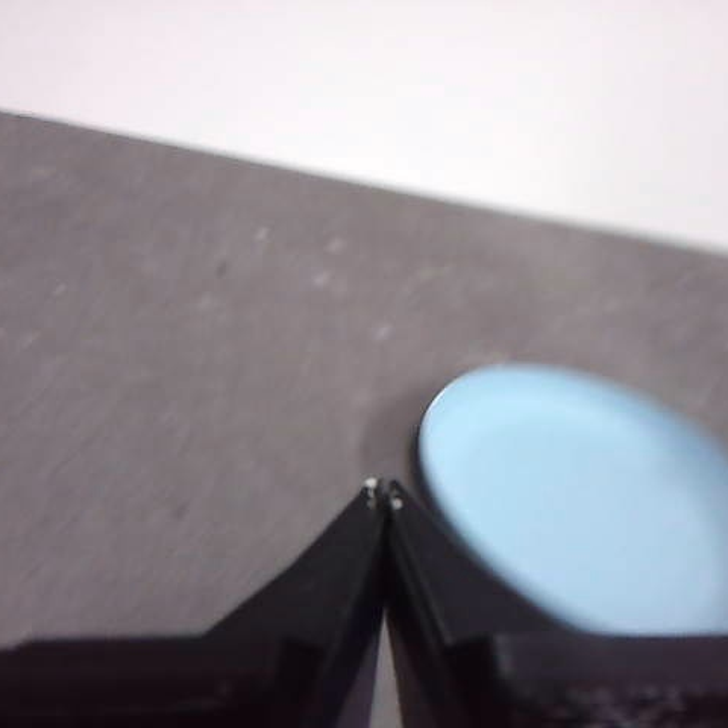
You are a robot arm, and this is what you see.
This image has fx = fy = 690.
The fingertips will meet the plate seen at (608, 508) after a gripper-frame move of 124 mm right, 136 mm down and 214 mm forward.
